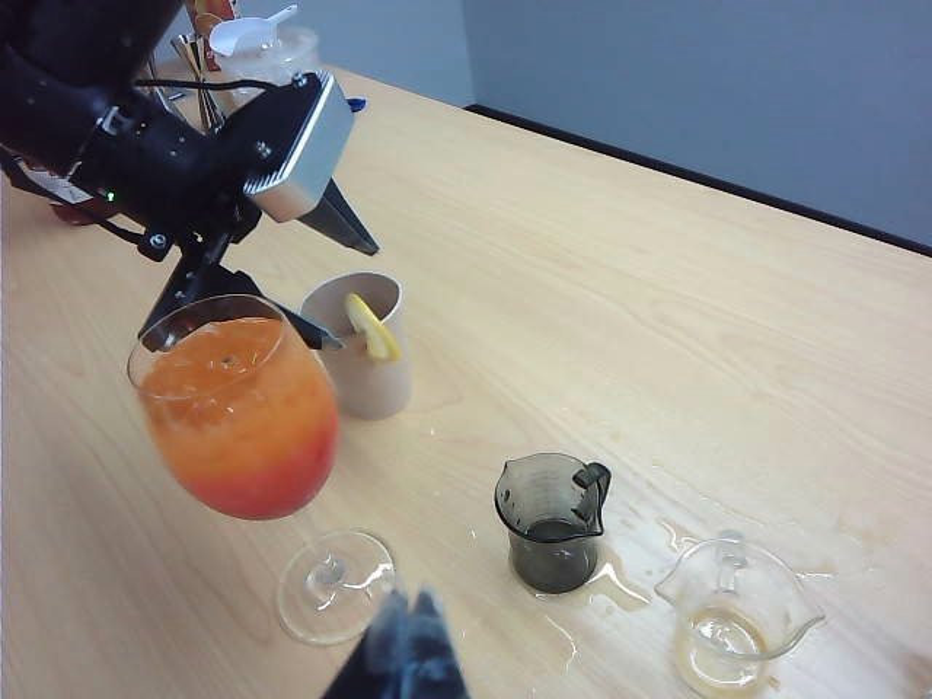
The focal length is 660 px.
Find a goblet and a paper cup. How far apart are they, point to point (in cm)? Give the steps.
Goblet: pixel (251, 423), depth ≈ 26.7 cm
Paper cup: pixel (367, 391), depth ≈ 48.0 cm
Difference across the image ≈ 1.2 cm
Depth difference = 48.0 - 26.7 = 21.3 cm
Straight-line distance = sqrt(difference across the image^2 + depth difference^2) = sqrt(1.2^2 + 21.3^2) = 21.3 cm
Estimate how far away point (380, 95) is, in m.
1.003
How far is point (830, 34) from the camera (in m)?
1.491
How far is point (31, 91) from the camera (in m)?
0.278
